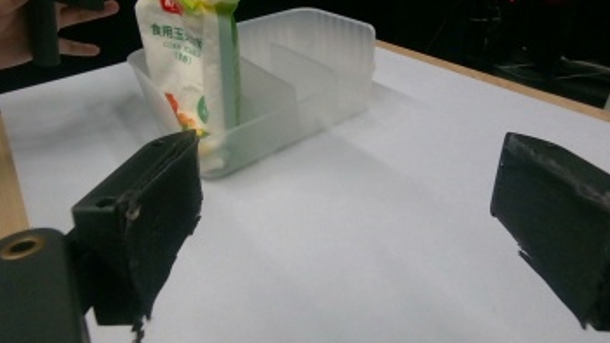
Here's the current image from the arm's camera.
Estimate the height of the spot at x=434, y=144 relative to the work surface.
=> approximately 0 millimeters
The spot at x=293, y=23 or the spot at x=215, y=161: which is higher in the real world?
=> the spot at x=293, y=23
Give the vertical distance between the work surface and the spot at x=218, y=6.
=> approximately 153 millimeters
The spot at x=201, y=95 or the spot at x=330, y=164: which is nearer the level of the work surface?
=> the spot at x=330, y=164
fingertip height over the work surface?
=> approximately 155 millimeters
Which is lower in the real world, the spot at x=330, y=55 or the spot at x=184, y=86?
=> the spot at x=330, y=55
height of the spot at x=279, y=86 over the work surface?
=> approximately 59 millimeters
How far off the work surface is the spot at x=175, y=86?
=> approximately 74 millimeters
